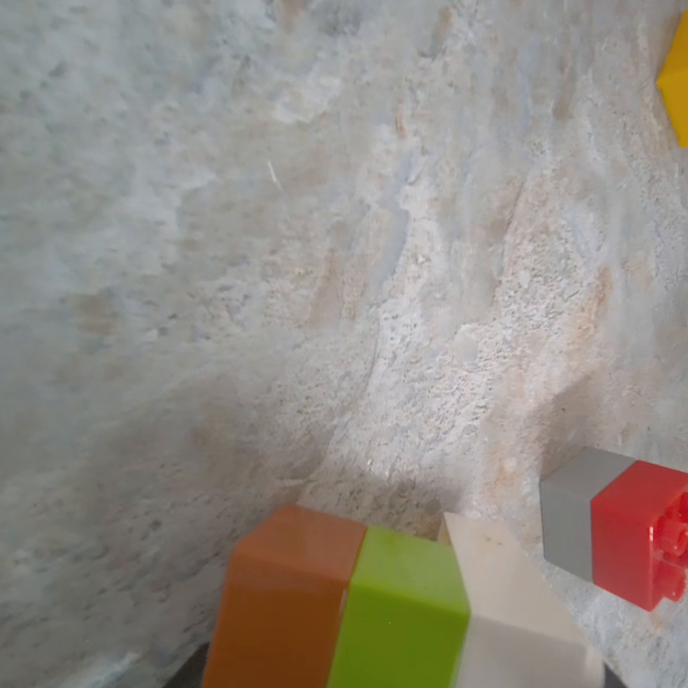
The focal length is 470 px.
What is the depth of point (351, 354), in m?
0.100
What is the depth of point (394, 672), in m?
0.068
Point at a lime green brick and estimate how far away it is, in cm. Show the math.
Pixel: (405, 612)
Edges: (335, 653), (454, 680)
Size in the image = √((454 - 335)² + (680 - 653)²) = 122 px
Actual size ≈ 1.8 cm
Distance from the camera = focal length · actual size / size in the image = 470 · 1.8 / 122 = 6.9 cm
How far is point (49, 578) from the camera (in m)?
0.072
